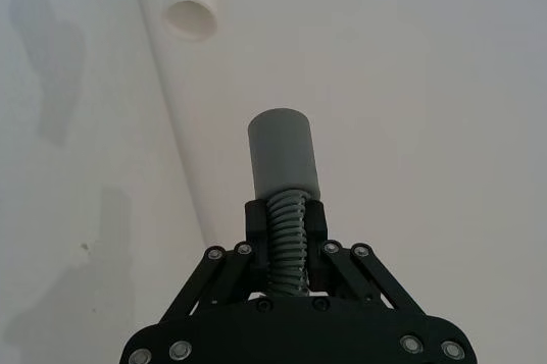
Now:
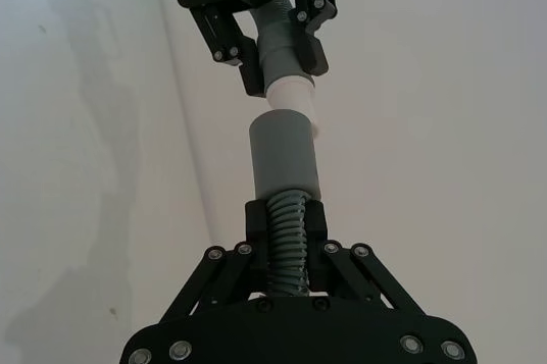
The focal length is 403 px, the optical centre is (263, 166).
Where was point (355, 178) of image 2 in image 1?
[331, 121]
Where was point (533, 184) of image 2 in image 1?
[506, 119]
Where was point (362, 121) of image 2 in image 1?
[338, 63]
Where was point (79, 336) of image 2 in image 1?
[45, 266]
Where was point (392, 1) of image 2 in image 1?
out of view
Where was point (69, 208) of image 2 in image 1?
[30, 138]
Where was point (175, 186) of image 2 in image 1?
[145, 129]
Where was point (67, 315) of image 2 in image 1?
[32, 245]
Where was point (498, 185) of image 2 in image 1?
[473, 122]
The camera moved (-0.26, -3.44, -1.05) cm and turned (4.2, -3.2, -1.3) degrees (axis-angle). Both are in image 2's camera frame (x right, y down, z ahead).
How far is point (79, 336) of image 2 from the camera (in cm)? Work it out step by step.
In image 1: (45, 266)
Lens distortion: small
Corrected for the turn = (45, 266) rotated by (-4.2, 3.2, 1.3) degrees = (67, 290)
Shift in y = 290 - 336 = -46 px
Pixels from centre = 290 - 166 = 124 px
Depth = (focal length * move down - pixels from centre * move ahead) / shift = (403 * (-3.44) - 124 * (-1.05)) / (-46) = (-1386.32 - (-130.2)) / (-46) = -1256.12 / (-46) = 27.3 cm
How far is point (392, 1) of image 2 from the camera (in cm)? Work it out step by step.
In image 1: out of view, so can't triangulate
Estimated depth: about 55.9 cm
